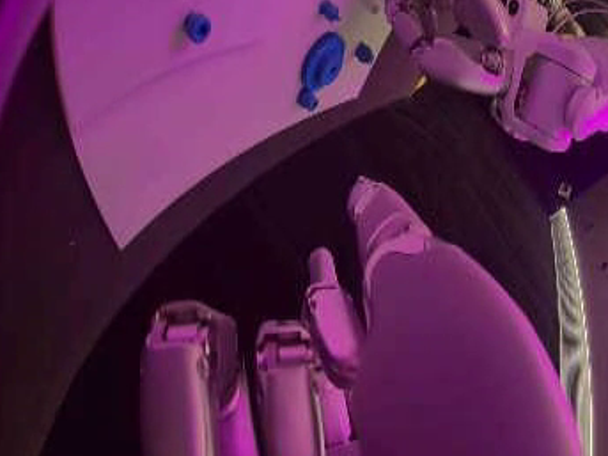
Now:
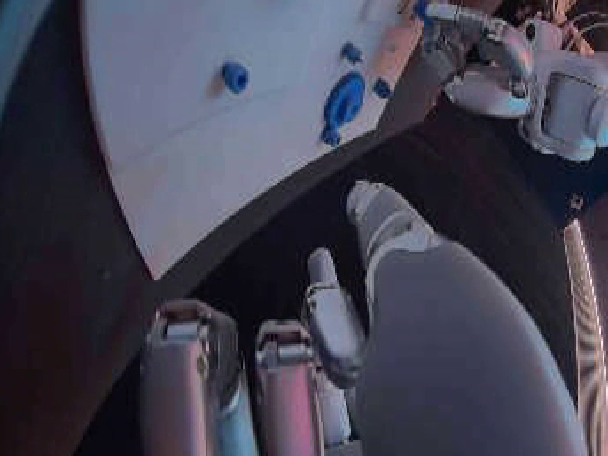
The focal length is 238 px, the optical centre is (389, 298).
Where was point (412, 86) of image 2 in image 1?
[398, 54]
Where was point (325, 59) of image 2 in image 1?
[300, 15]
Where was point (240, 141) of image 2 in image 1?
[207, 98]
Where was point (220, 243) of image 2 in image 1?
[190, 210]
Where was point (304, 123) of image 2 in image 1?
[278, 84]
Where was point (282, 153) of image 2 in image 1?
[255, 114]
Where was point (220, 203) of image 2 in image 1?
[188, 164]
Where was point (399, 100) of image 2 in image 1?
[383, 68]
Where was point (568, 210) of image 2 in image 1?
[555, 197]
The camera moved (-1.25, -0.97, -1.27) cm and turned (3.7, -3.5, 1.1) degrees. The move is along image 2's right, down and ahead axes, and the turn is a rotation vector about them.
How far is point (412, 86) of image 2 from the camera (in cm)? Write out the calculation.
Same point in image 1: (398, 54)
Lens distortion: too large to triangulate
Estimated depth ≈ 40.4 cm
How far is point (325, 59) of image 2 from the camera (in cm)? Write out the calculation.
Same point in image 1: (300, 15)
Lens distortion: too large to triangulate
Estimated depth ≈ 17.3 cm
